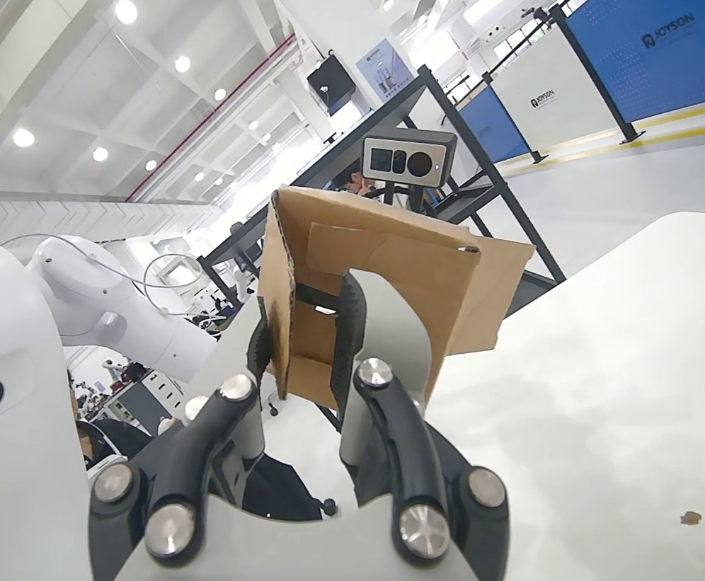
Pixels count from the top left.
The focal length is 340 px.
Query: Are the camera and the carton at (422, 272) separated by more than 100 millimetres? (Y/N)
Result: Y
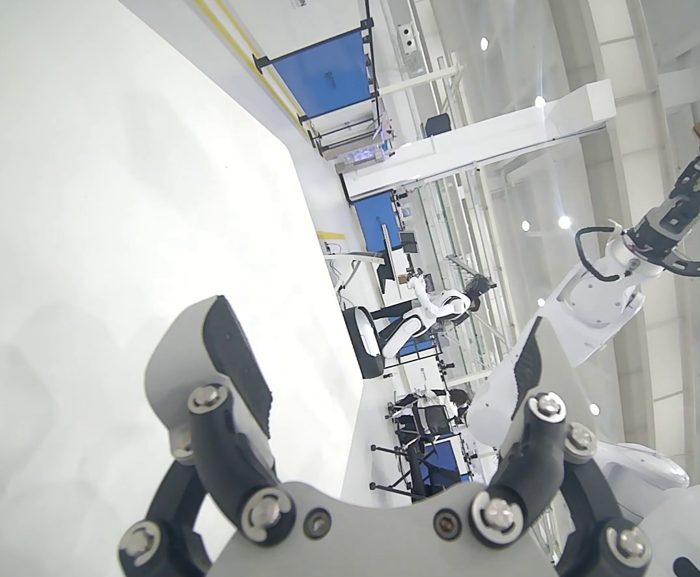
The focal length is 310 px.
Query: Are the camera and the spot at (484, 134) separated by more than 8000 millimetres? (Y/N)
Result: N
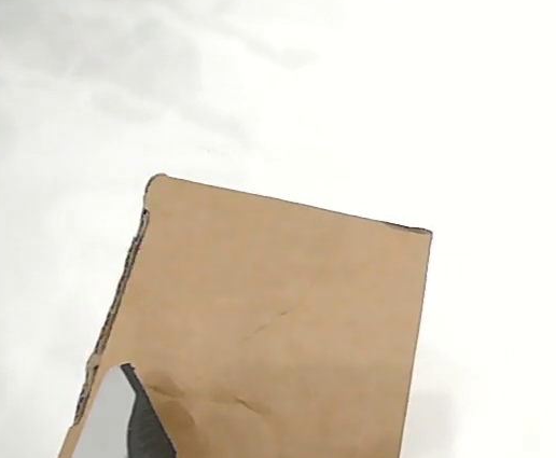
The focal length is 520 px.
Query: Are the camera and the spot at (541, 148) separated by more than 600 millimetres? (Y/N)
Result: N
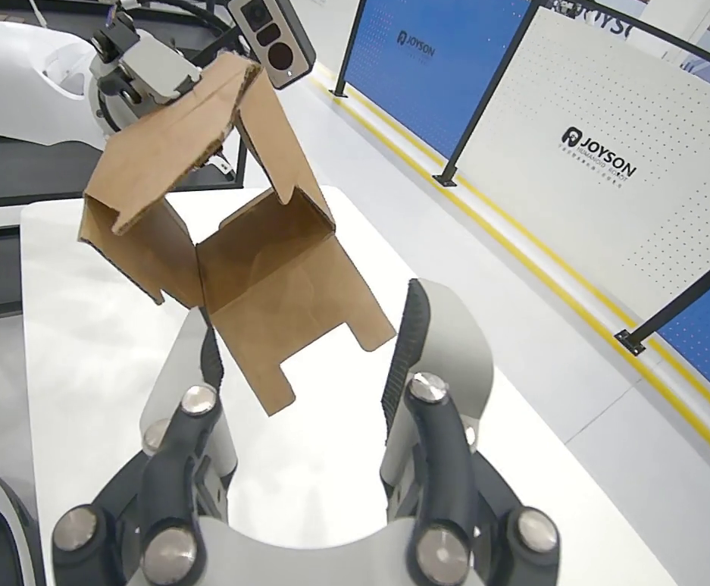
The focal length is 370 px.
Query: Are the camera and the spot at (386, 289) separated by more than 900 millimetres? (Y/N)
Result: N
